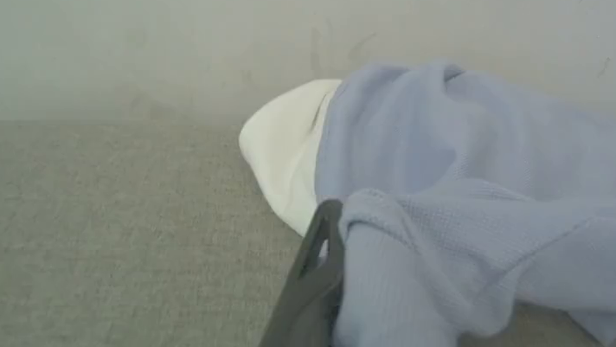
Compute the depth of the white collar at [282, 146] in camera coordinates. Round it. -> around 22 centimetres
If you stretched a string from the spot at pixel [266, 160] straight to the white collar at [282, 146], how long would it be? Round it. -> around 1 centimetre
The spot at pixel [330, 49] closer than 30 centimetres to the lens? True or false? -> false
